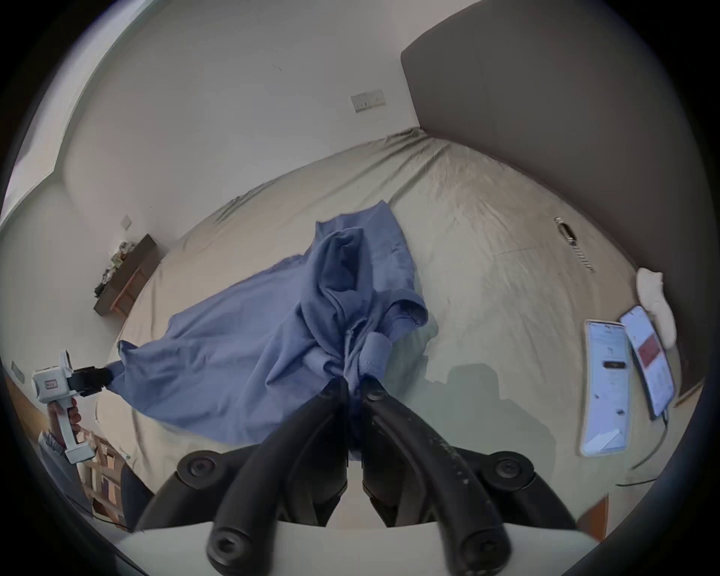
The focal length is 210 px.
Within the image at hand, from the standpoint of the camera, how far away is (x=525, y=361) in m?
0.175

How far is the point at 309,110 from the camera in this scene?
89.8cm

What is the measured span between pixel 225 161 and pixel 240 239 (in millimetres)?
861

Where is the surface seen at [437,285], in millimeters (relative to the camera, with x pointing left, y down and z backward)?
(-106, -4, -281)

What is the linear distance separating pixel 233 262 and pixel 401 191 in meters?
0.505

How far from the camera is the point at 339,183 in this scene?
2.193ft

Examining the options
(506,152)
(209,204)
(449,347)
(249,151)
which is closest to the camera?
(449,347)

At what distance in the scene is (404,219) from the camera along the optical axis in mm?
409

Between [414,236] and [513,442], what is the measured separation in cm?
33.6

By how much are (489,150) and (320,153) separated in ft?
3.160

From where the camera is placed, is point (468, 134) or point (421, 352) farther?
point (468, 134)

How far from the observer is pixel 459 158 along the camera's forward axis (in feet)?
1.816

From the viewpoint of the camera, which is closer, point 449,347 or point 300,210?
point 449,347

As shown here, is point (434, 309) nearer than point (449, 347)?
No

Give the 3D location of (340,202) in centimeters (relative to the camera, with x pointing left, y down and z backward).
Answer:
(5.4, -23.8, -55.7)

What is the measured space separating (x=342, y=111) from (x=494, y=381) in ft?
4.413

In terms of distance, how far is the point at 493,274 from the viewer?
0.260 m

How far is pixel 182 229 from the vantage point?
4.205 ft

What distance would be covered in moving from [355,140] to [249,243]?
3.040 feet

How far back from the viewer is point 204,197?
1150 millimetres

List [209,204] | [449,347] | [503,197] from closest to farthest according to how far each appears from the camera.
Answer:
[449,347]
[503,197]
[209,204]

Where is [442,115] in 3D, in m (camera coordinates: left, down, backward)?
(-0.345, -0.729, -0.656)

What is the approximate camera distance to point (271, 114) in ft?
2.879
